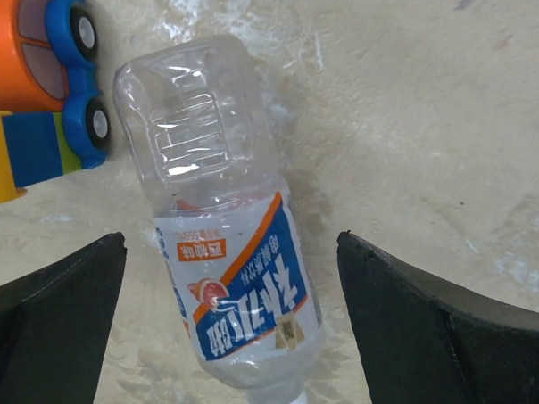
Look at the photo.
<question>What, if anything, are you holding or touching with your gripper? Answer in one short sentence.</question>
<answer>I'm not holding or touching anything.</answer>
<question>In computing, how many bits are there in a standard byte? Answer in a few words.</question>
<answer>Eight bits</answer>
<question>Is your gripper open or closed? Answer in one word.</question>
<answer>Open</answer>
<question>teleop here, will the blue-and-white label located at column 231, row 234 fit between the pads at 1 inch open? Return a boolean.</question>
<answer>False</answer>
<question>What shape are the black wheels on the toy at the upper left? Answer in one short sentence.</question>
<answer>The wheels are round.</answer>
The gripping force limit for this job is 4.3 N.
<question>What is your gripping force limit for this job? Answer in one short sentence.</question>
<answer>My gripping force limit is 4.3 N.</answer>
